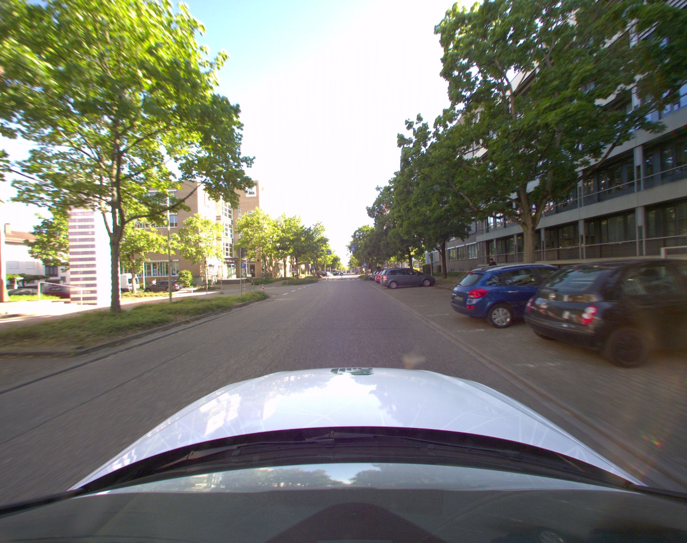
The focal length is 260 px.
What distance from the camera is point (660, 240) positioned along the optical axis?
15155 millimetres

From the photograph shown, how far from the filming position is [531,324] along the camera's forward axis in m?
4.93

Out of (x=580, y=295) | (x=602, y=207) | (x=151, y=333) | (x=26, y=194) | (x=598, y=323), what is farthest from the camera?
(x=602, y=207)

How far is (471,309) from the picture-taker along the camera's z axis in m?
6.41

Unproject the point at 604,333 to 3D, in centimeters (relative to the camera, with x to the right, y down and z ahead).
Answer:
(374, 91, 376)

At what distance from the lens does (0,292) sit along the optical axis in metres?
16.4

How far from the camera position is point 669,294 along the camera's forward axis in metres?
3.74

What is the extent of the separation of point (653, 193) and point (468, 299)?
1694 centimetres

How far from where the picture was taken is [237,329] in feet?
24.6

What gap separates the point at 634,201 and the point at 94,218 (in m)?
33.6

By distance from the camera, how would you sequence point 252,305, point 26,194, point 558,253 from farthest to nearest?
point 558,253
point 252,305
point 26,194

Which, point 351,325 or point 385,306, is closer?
point 351,325

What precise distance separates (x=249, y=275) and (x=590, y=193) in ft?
143

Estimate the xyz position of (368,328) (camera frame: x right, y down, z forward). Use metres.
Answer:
(0.53, 1.56, 6.92)

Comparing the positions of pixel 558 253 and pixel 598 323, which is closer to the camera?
pixel 598 323

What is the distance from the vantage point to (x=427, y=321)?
7.85 metres

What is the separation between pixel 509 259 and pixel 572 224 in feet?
29.2

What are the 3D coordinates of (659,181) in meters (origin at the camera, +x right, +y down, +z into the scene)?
(18.28, -5.13, 15.11)

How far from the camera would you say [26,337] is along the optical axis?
253 inches

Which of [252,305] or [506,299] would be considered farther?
[252,305]

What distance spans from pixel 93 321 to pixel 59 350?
2.06m

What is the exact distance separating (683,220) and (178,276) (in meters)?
49.5

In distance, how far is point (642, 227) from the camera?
1505cm
